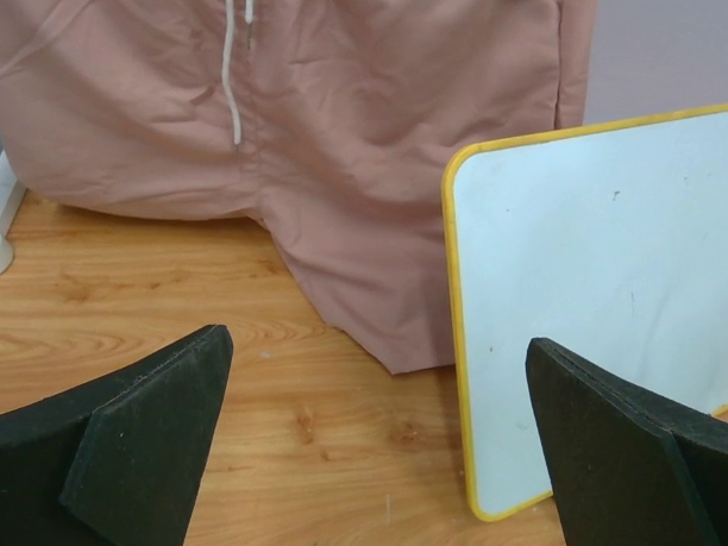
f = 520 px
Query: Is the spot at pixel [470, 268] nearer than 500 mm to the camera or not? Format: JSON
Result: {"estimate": true}
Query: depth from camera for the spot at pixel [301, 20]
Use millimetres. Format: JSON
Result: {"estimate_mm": 363}
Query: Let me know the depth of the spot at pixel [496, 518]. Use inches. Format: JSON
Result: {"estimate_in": 14.9}
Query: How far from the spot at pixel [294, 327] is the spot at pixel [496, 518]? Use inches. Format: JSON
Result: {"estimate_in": 9.6}
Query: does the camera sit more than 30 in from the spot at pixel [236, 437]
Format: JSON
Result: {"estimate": false}
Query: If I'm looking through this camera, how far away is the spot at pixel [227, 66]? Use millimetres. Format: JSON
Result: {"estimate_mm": 393}
